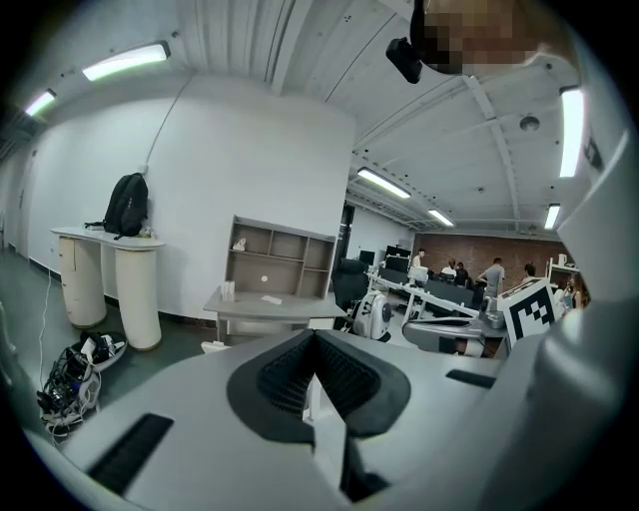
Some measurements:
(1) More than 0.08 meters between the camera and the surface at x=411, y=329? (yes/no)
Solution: Yes.
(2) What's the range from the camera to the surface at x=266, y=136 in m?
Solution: 1.123 meters.
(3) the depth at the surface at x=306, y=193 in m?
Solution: 1.336 meters.
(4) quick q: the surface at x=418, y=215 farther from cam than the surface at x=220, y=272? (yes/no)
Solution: Yes.
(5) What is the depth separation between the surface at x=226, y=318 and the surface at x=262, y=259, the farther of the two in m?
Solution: 0.442 meters.
